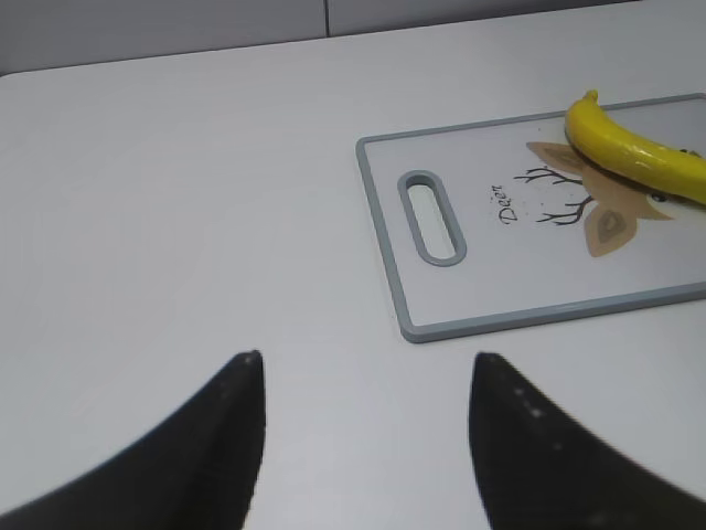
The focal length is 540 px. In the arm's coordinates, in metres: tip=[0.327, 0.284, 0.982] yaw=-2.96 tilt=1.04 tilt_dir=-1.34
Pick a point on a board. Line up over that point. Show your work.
Board: pixel (496, 277)
Spot straight below the gripper: below the picture
Gap right in the picture ≈ 0.086 m
Gap up in the picture ≈ 0.185 m
Picture right, in the arm's axes = (cos(yaw), sin(yaw)) = (cos(-2.96), sin(-2.96)) = (-0.984, -0.181)
Picture up, in the arm's axes = (-sin(yaw), cos(yaw)) = (0.181, -0.984)
Move = gap right · picture right + gap up · picture up = 0.086 · (-0.984, -0.181) + 0.185 · (0.181, -0.984) = (-0.051, -0.198) m
Goal = tip + move = (0.327, 0.284) + (-0.051, -0.198) = (0.276, 0.086) m
Length of the move = √((-0.051)² + (-0.198)²) = 0.204 m
Lined up already (within 0.02 m)? 0.204 ≥ 0.02, so no
